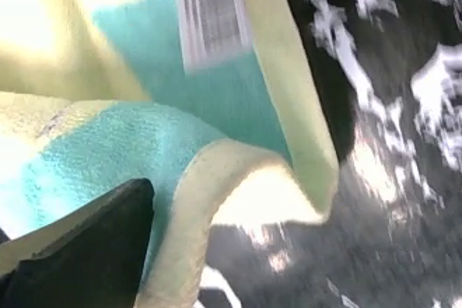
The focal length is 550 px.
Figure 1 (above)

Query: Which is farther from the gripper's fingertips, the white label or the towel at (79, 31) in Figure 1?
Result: The towel
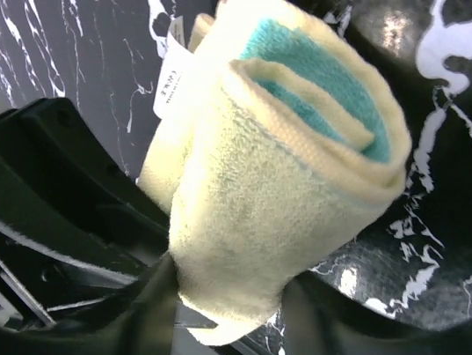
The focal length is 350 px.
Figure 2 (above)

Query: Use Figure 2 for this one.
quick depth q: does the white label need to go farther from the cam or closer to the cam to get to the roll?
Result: Closer
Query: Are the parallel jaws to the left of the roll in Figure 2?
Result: Yes
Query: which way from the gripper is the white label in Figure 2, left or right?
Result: Left
